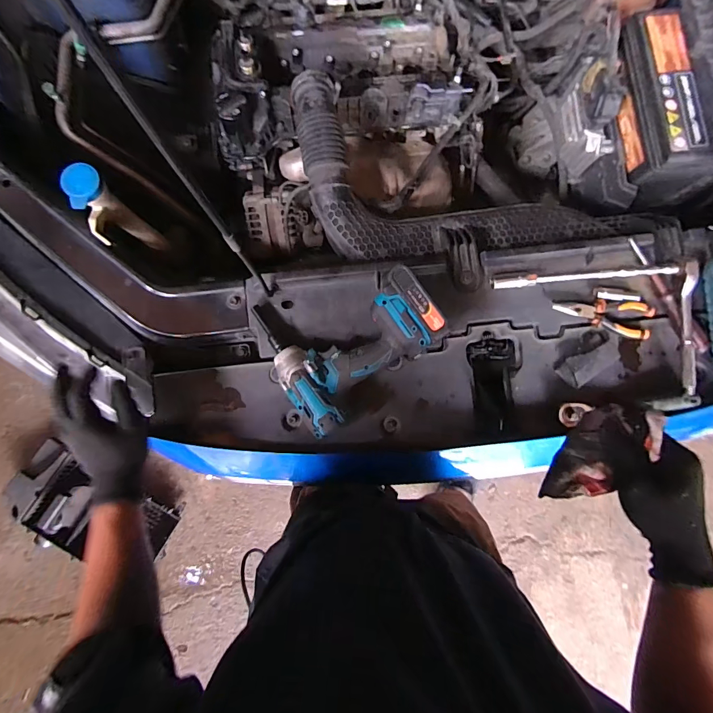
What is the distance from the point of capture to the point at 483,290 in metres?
0.59

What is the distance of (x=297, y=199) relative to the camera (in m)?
0.76

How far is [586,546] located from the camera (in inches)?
52.22

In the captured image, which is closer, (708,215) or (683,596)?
(683,596)

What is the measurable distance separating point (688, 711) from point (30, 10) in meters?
1.21

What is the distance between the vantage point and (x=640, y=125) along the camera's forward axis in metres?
0.64

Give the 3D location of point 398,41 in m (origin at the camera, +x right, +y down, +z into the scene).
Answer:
(0.078, -0.588, 0.740)

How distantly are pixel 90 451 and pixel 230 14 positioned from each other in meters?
0.94

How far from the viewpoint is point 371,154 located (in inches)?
28.42

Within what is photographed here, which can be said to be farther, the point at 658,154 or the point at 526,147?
the point at 526,147

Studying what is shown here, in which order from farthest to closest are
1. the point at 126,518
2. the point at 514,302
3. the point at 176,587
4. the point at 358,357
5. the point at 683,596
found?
the point at 176,587, the point at 514,302, the point at 358,357, the point at 126,518, the point at 683,596

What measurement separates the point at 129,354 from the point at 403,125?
624mm

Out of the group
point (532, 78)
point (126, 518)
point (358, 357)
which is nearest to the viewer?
point (126, 518)

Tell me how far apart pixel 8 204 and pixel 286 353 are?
45.4 centimetres

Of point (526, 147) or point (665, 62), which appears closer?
point (665, 62)

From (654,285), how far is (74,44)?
0.98 m

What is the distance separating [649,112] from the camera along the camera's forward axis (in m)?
0.62

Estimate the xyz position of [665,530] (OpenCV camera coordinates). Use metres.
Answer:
(0.274, 0.155, 0.353)

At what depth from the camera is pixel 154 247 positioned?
2.246 feet

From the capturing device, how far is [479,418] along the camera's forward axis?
60.0 centimetres

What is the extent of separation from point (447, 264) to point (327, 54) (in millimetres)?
488

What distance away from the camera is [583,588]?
131.5 cm

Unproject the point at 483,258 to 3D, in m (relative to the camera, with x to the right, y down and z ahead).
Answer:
(0.188, -0.145, 0.585)
